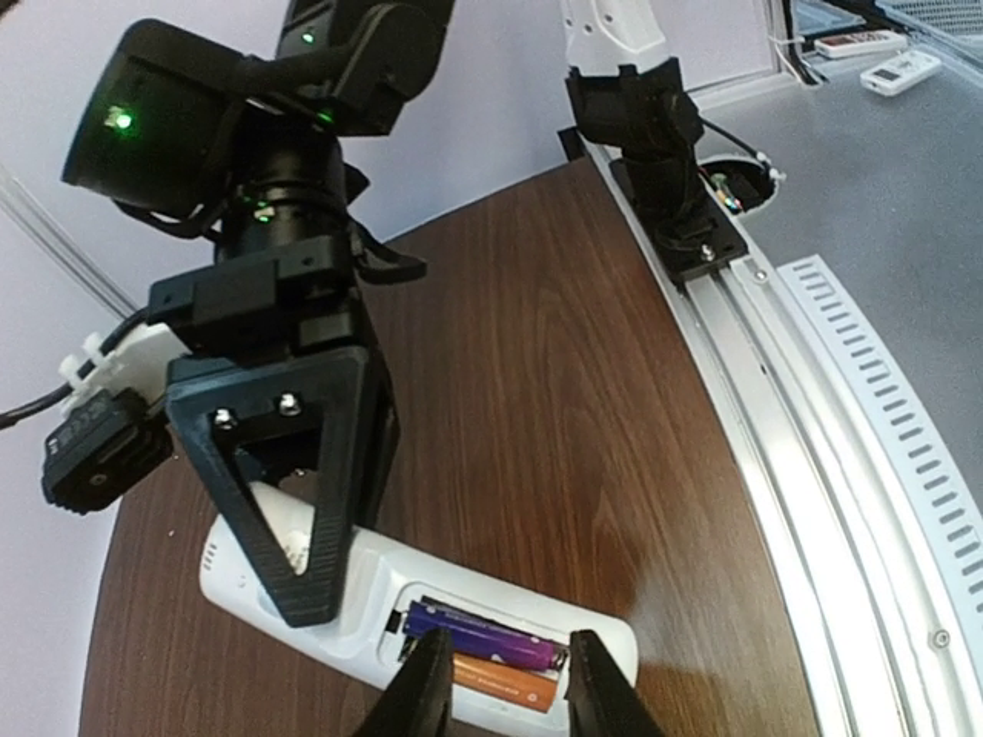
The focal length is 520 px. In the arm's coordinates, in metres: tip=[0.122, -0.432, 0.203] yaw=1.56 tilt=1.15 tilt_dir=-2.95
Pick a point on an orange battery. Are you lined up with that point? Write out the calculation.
Orange battery: pixel (516, 687)
Going straight down, the gripper lands at: (658, 697)
Gap right in the picture ≈ -0.018 m
Gap up in the picture ≈ -0.002 m
Picture right, in the arm's axes = (cos(yaw), sin(yaw)) = (cos(1.56), sin(1.56)) = (0.011, 1.000)
Picture up, in the arm's axes = (-sin(yaw), cos(yaw)) = (-1.000, 0.011)
Move = gap right × picture right + gap up × picture up = -0.018 × (0.011, 1.000) + (-0.002) × (-1.000, 0.011) = (0.002, -0.018) m
New position = tip + move = (0.122, -0.432) + (0.002, -0.018) = (0.124, -0.450) m
Length of the move = √(0.002² + (-0.018)²) = 0.018 m
Lined up (within 0.02 m)? 0.018 < 0.02, so yes
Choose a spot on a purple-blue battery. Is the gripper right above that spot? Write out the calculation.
Purple-blue battery: pixel (479, 637)
Going straight down, the gripper lands at: (658, 697)
Gap right in the picture ≈ -0.025 m
Gap up in the picture ≈ 0.011 m
Picture right, in the arm's axes = (cos(yaw), sin(yaw)) = (cos(1.56), sin(1.56)) = (0.011, 1.000)
Picture up, in the arm's axes = (-sin(yaw), cos(yaw)) = (-1.000, 0.011)
Move = gap right × picture right + gap up × picture up = -0.025 × (0.011, 1.000) + 0.011 × (-1.000, 0.011) = (-0.011, -0.025) m
New position = tip + move = (0.122, -0.432) + (-0.011, -0.025) = (0.111, -0.457) m
Length of the move = √((-0.011)² + (-0.025)²) = 0.027 m
Lined up (within 0.02 m)? 0.027 ≥ 0.02, so no
